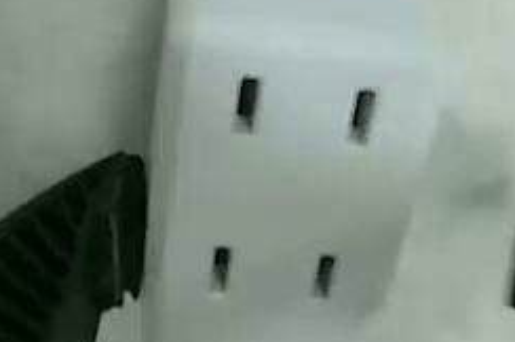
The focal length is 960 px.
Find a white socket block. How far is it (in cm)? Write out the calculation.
Location: (290, 167)
Edge pixels: (151, 158), (416, 189)
Apparent span = √((416 - 151)² + (189 - 158)²) = 267 px
True span ≈ 3.6 cm
Distance = focal length · true span / apparent span = 960 · 3.6 / 267 = 12.9 cm
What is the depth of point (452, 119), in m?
0.151
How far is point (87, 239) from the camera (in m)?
0.115
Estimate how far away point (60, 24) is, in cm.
15.1
